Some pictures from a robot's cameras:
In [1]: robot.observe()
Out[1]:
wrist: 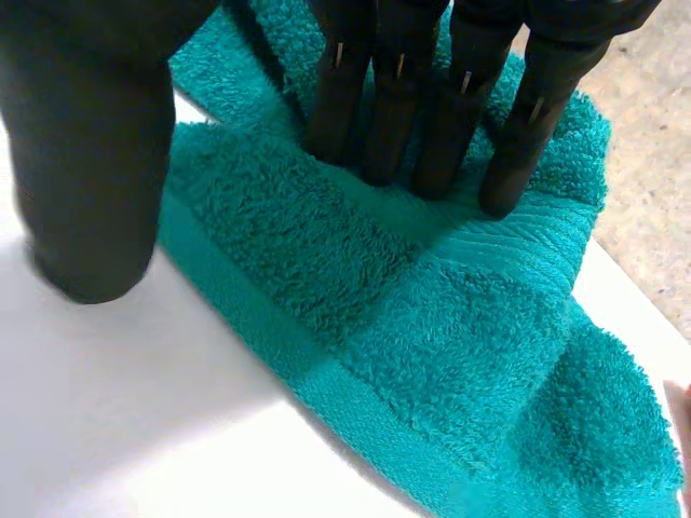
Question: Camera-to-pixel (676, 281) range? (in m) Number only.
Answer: 0.525

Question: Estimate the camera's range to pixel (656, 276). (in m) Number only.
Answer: 0.535

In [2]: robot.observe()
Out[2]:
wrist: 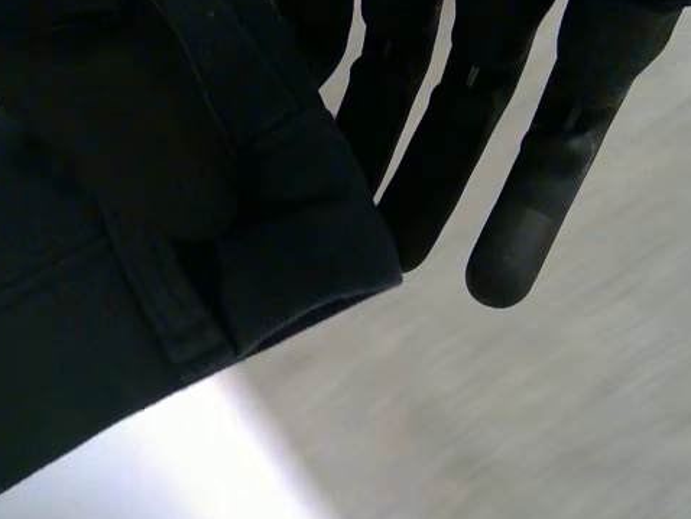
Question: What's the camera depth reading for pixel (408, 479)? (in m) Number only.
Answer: 0.563

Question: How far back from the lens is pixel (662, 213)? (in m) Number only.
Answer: 0.515

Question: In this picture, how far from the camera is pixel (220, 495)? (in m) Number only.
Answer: 0.485

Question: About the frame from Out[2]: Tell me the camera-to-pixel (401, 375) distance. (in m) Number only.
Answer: 0.568

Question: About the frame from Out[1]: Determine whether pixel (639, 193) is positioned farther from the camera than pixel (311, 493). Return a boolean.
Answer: true

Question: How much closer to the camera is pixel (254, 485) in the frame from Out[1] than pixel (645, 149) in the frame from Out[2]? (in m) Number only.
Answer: 0.426

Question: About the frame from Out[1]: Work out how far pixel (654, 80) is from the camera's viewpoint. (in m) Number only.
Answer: 0.498

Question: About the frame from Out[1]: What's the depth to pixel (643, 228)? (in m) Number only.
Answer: 0.532

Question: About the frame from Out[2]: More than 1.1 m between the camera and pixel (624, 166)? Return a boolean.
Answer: false

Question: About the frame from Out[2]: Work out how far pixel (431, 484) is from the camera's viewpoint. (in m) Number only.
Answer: 0.557

